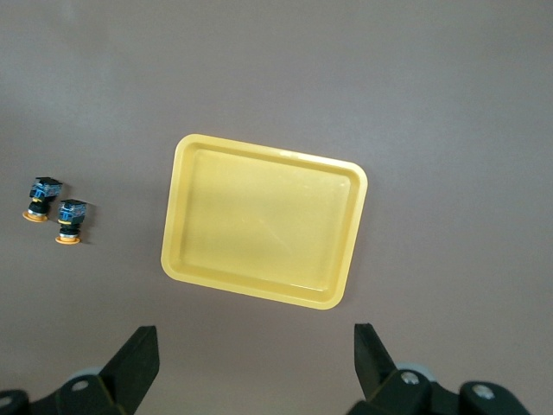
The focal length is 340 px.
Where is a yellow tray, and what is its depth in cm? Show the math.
Position in the image: (262, 224)
Edge pixels: (169, 203), (355, 239)
Size in the image = √((355 - 169)² + (239 - 203)²) = 189 px
Physical size ≈ 33.1 cm
Depth = focal length × physical size / size in the image = 340 × 33.1 / 189 = 59.5 cm
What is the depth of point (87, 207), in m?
0.630
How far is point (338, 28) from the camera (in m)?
0.552
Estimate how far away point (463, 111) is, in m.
0.554
